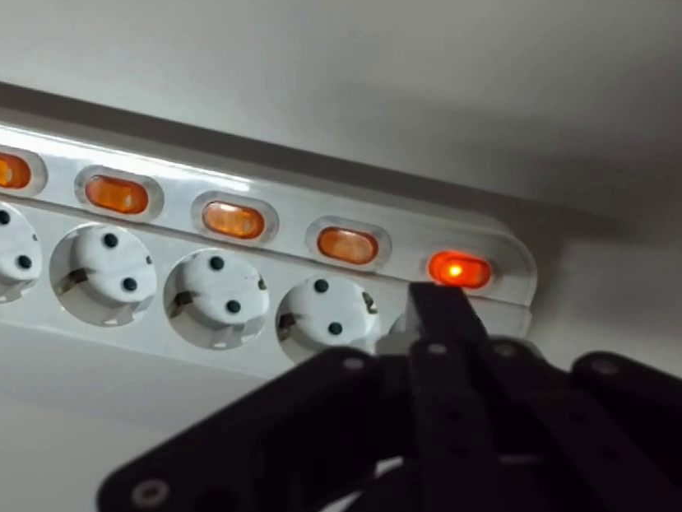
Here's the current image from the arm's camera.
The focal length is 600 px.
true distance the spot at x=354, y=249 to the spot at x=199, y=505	0.14 metres
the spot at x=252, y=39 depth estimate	0.23 metres
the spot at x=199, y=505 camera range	0.09 metres
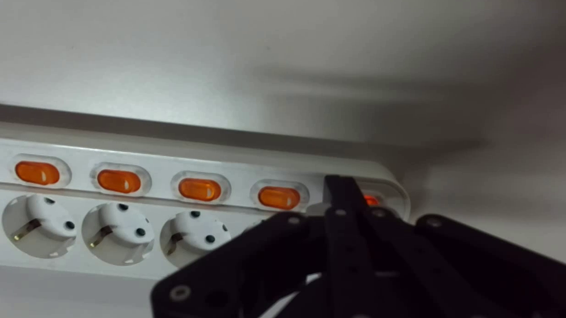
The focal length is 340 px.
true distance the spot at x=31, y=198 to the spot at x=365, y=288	0.20 metres
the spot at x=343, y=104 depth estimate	0.20 metres
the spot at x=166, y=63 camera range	0.19 metres
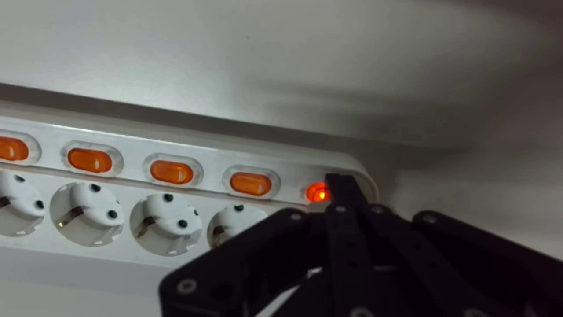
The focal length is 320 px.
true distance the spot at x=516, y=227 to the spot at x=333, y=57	0.18 metres
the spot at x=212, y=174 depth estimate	0.17 metres
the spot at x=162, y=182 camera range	0.17 metres
